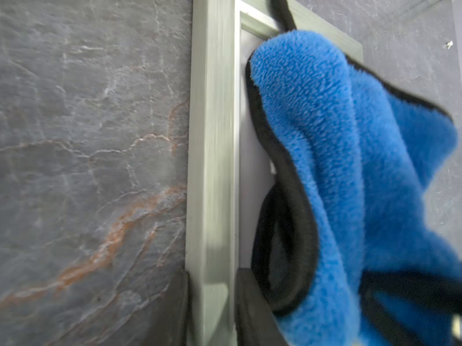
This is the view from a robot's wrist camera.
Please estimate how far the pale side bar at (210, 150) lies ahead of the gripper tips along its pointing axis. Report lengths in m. 0.021 m along the approach axis.
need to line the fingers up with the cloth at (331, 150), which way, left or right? That's right.
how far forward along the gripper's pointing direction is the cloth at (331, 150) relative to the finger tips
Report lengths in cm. 2.1 cm in the pointing direction.
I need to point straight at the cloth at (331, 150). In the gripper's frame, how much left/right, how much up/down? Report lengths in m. You'd move 0.058 m to the right and 0.056 m up.
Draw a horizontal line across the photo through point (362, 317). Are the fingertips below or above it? In the photo, the fingertips are above point (362, 317).
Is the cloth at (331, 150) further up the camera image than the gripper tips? Yes.
